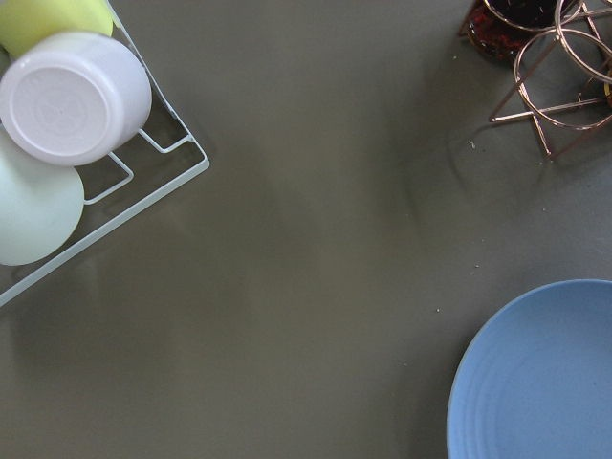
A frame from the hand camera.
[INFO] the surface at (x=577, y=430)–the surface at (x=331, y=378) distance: 19 centimetres
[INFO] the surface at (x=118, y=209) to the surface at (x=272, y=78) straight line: 17 centimetres
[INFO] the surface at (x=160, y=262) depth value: 35 centimetres
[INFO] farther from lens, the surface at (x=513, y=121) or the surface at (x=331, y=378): The surface at (x=513, y=121)
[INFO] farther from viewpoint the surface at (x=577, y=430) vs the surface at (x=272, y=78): The surface at (x=272, y=78)
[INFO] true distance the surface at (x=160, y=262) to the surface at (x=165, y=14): 23 centimetres
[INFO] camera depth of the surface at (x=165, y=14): 41 centimetres
